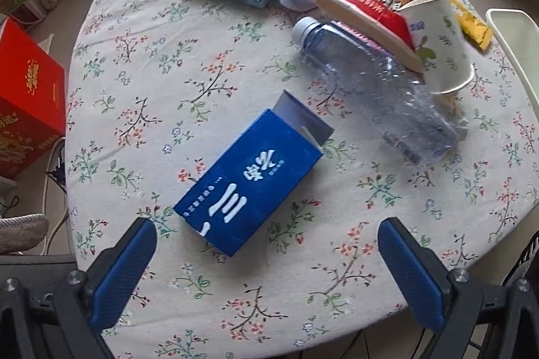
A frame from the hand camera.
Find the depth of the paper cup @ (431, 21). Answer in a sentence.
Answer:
The range from the camera to the paper cup @ (431, 21) is 16.8 centimetres.
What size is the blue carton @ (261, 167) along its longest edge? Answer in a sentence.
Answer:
Based on the photo, the length of the blue carton @ (261, 167) is estimated at 12.3 centimetres.
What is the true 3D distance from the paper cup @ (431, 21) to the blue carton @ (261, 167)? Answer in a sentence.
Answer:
The Euclidean distance from the paper cup @ (431, 21) to the blue carton @ (261, 167) measures 18.2 centimetres.
